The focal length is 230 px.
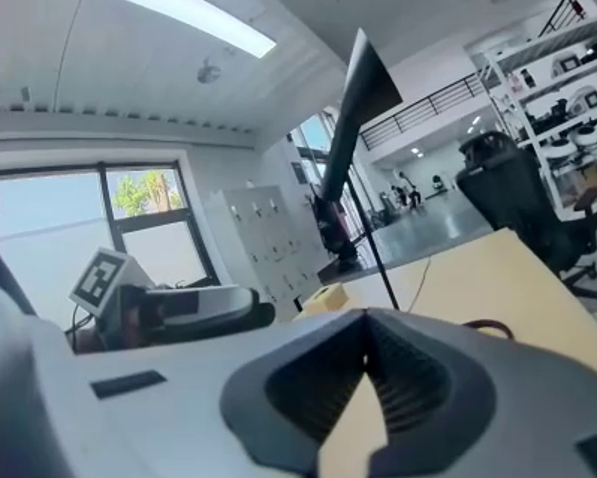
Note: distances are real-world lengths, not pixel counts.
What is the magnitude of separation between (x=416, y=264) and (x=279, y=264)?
72.14 inches

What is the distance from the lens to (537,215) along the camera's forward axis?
2.047ft

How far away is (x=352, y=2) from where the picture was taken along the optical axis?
1.32 metres

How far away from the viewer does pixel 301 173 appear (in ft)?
13.85

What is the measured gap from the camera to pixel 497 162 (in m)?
0.66

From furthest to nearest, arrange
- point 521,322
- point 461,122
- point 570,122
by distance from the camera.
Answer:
point 461,122 → point 570,122 → point 521,322

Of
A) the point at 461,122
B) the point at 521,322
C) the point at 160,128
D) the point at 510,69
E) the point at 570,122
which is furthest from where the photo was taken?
the point at 461,122

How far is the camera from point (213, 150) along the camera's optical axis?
291.3 cm

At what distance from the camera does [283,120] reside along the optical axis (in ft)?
9.84

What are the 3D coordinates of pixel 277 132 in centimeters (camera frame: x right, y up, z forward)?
(-36.5, 153.0, 314.2)

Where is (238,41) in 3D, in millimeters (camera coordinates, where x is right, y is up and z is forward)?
(-514, 1325, 1256)

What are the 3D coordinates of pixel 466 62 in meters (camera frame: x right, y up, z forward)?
(3.312, 3.694, 2.899)

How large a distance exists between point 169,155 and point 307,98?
1.86 m

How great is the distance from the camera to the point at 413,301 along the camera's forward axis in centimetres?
63.6

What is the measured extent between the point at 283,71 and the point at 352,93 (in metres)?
2.46

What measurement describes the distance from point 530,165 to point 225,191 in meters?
2.46

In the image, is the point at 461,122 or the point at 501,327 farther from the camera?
the point at 461,122

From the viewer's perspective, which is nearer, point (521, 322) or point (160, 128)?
point (521, 322)

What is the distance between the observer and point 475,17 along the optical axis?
1.23 meters

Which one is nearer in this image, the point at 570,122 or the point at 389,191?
the point at 570,122

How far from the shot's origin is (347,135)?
1.144 ft

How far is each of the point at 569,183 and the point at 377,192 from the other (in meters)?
3.67

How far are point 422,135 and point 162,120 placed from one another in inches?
178.87
